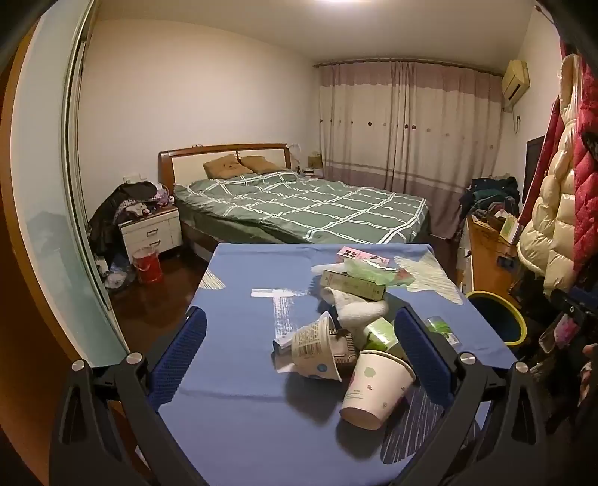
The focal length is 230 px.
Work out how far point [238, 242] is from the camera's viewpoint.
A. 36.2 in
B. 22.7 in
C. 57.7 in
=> C. 57.7 in
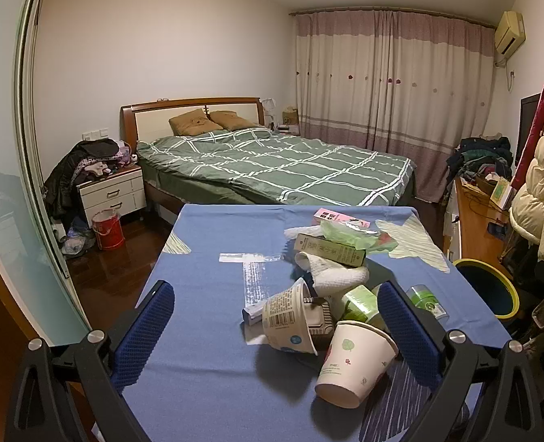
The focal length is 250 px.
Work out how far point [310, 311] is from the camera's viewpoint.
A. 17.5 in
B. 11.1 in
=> B. 11.1 in
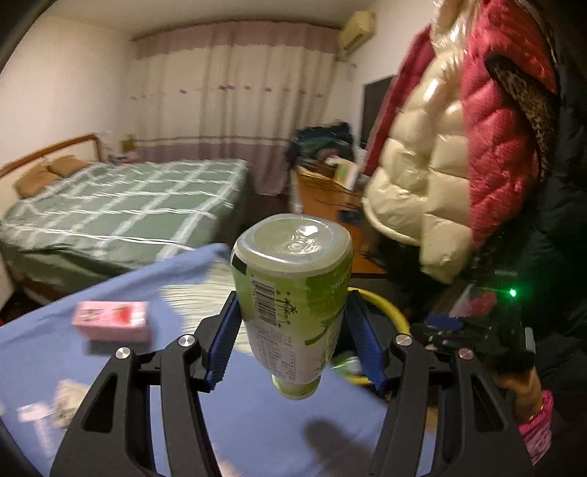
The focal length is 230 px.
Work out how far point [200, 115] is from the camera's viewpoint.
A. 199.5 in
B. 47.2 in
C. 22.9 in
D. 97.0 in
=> D. 97.0 in
